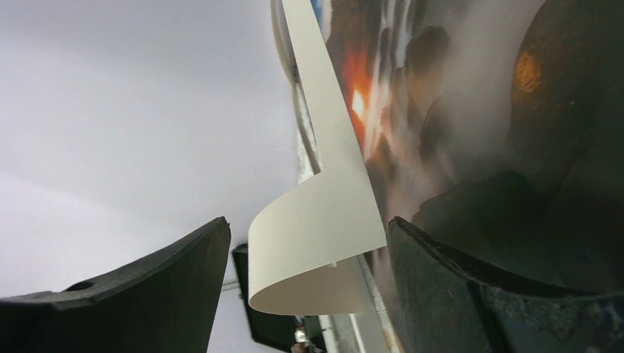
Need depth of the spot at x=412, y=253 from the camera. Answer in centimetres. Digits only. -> 11.3
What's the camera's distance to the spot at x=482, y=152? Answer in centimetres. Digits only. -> 14.0
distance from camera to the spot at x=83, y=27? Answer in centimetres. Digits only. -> 42.7
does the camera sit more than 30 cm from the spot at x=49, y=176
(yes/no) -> yes
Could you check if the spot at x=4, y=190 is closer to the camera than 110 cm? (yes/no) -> yes
